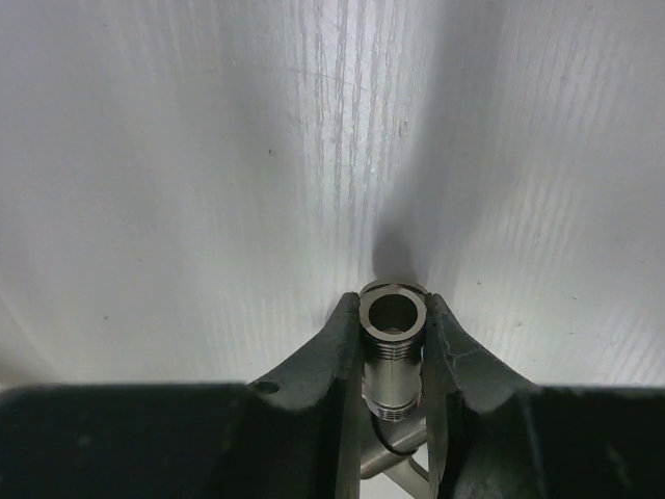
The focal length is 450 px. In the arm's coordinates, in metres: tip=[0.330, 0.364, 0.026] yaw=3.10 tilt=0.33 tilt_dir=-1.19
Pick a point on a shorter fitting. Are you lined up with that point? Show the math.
Shorter fitting: at (391, 298)
Where the gripper would land: (402, 270)
Offset right in the image: about 0.000 m
Offset up in the image: about 0.009 m (measured in the arm's xy plane; from this camera angle, the point appears below the landing spot)
Image right, in the arm's axes = (cos(yaw), sin(yaw)) = (cos(3.10), sin(3.10)) = (-0.999, 0.042)
Image up, in the arm's axes = (-sin(yaw), cos(yaw)) = (-0.042, -0.999)
Move = offset right * image right + offset up * image up = 0.000 * (-0.999, 0.042) + 0.009 * (-0.042, -0.999) = (0.000, -0.009) m
New position = tip + move = (0.330, 0.364) + (0.000, -0.009) = (0.330, 0.355) m
Length of the move = sqrt(0.000^2 + (-0.009)^2) = 0.009 m
Lined up (within 0.02 m)? 0.009 < 0.02, so yes
